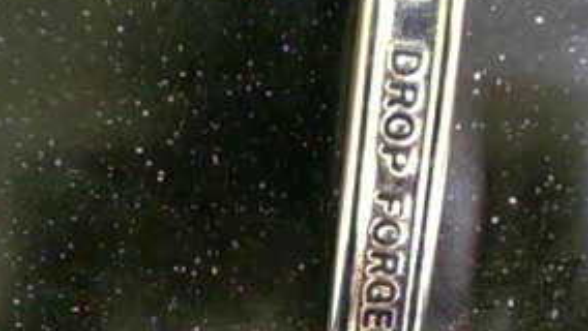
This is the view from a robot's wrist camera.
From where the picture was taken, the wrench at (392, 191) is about 3.3 inches away.
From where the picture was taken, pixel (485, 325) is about 3.5 inches away.
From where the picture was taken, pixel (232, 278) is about 3.5 inches away.
